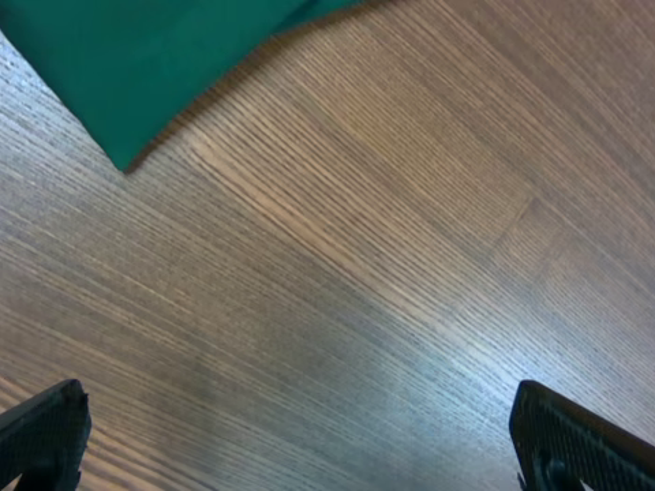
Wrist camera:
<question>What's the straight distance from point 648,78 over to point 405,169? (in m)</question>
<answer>That's roughly 0.163 m.</answer>
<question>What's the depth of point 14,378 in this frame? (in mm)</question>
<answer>It's about 180 mm away.</answer>
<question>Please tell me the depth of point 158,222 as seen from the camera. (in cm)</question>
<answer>That's 19.0 cm.</answer>
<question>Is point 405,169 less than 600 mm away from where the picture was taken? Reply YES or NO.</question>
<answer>YES.</answer>
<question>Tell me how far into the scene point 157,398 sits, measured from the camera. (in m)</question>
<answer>Maybe 0.200 m.</answer>
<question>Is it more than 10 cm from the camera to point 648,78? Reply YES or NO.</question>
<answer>YES.</answer>
